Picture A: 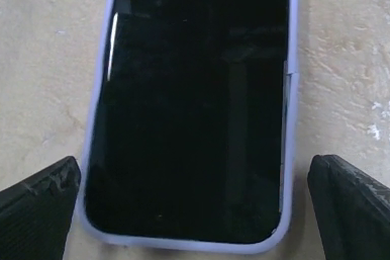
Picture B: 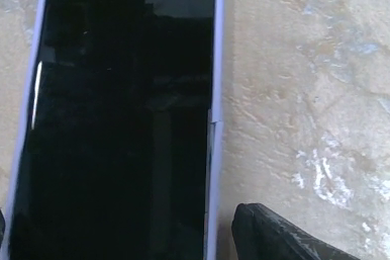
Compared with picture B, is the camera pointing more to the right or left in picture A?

Left.

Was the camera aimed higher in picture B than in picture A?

Yes.

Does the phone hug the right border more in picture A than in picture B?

Yes.

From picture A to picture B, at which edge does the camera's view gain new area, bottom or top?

Top.

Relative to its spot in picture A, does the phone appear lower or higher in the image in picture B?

Lower.

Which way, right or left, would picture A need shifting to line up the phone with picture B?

Left.

